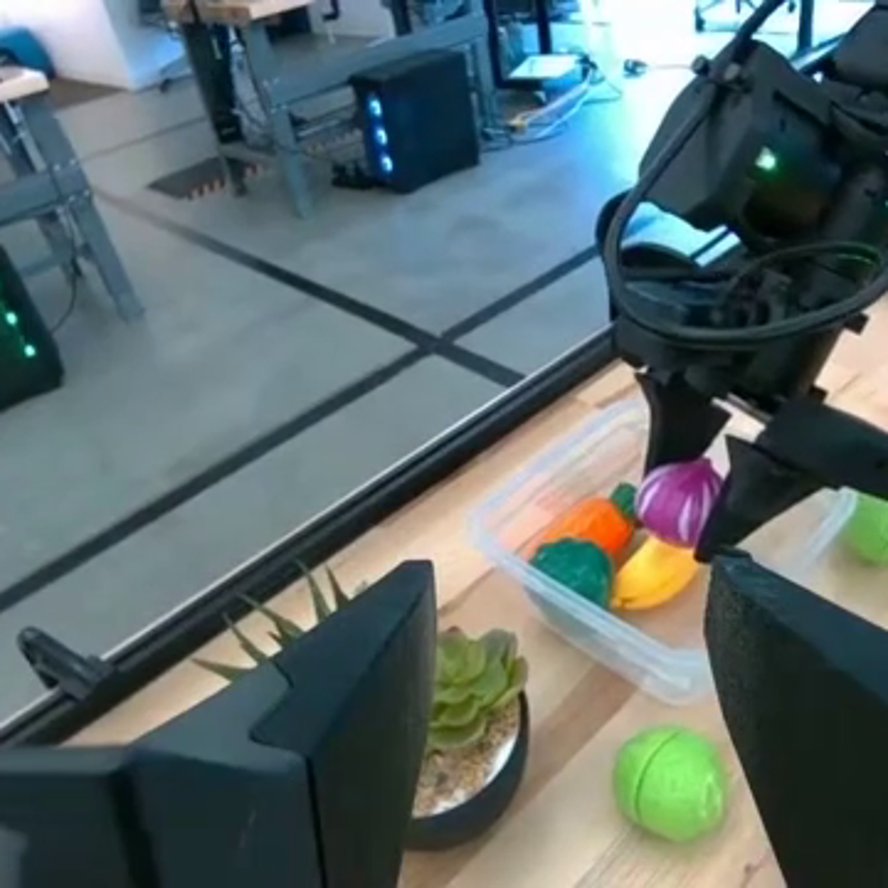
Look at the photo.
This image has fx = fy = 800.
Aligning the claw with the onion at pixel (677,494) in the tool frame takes 86 millimetres to the right and 108 millimetres down.
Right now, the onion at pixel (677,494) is 320 millimetres from the gripper tips.
